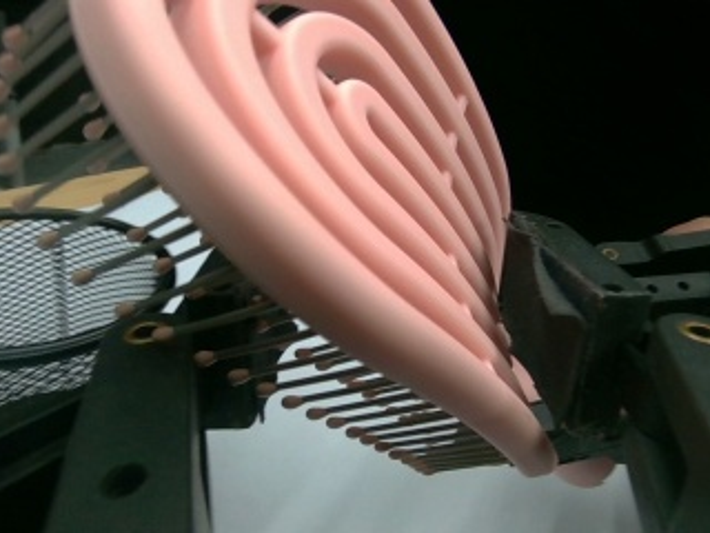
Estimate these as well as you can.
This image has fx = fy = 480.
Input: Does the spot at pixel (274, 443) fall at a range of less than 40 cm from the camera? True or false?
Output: True.
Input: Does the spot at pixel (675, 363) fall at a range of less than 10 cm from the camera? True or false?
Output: True.
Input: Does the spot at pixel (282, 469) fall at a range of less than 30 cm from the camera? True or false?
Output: True.
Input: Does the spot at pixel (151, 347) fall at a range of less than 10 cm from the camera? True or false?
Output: True.
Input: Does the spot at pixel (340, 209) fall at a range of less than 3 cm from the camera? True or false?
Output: False.
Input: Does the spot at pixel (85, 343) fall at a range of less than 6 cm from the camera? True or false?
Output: False.
